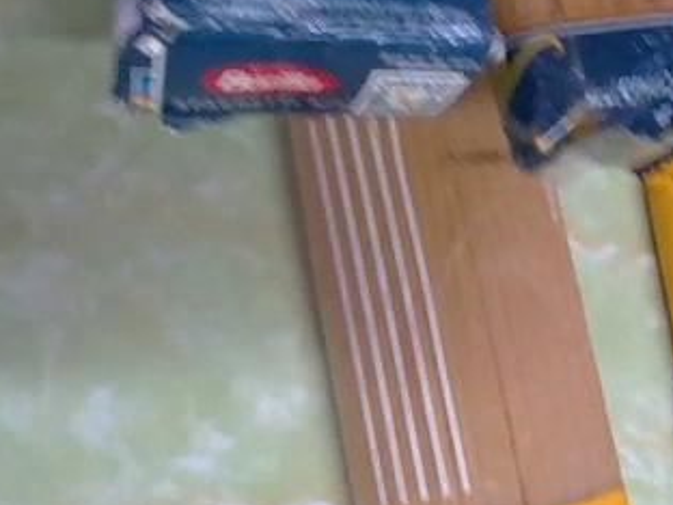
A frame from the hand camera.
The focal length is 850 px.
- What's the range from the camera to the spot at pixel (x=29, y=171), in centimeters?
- roughly 23 cm
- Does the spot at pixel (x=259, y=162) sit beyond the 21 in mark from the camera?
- no
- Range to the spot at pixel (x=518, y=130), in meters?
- roughly 0.19 m
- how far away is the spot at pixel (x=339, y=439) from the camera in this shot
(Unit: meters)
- roughly 0.24 m
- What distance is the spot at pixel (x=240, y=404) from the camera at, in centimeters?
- roughly 23 cm
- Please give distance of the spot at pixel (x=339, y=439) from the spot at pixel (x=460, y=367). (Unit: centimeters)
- roughly 4 cm
